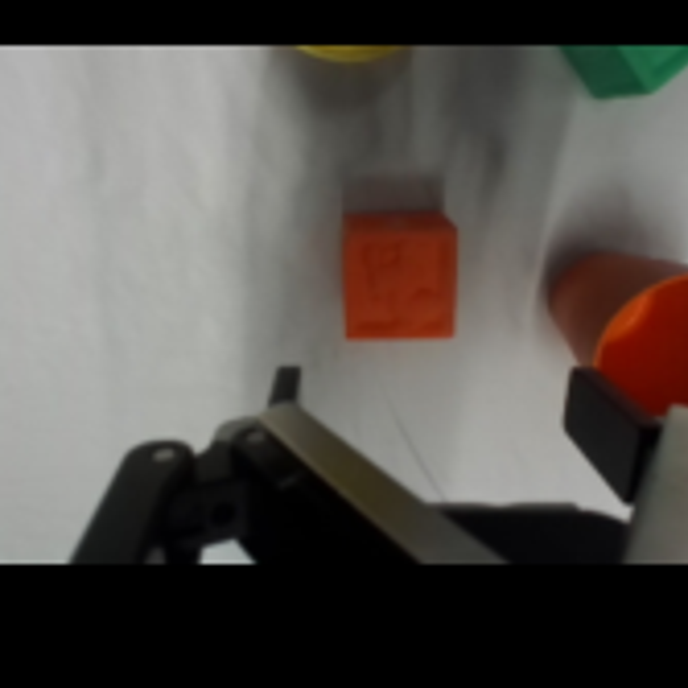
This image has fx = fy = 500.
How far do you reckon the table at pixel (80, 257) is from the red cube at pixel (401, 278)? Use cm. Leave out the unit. 19.3
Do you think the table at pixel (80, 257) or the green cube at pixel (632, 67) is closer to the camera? green cube
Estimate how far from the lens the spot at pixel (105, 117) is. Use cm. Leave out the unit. 26.1
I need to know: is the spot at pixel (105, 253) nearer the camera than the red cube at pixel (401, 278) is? No
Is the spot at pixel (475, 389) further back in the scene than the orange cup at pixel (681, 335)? Yes
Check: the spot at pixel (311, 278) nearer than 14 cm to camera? No
